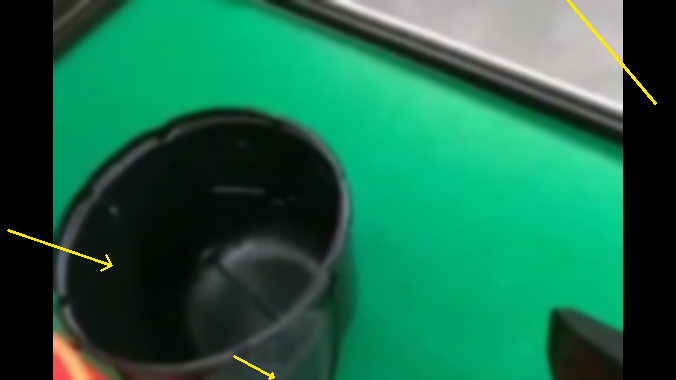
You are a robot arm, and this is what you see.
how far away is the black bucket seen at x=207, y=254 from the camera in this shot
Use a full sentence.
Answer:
The scene depth at the black bucket seen at x=207, y=254 is 44.3 cm.
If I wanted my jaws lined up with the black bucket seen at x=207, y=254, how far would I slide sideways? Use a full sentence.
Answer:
The left/right displacement of the black bucket seen at x=207, y=254 relative to the tool tip is 16.1 cm to the left.
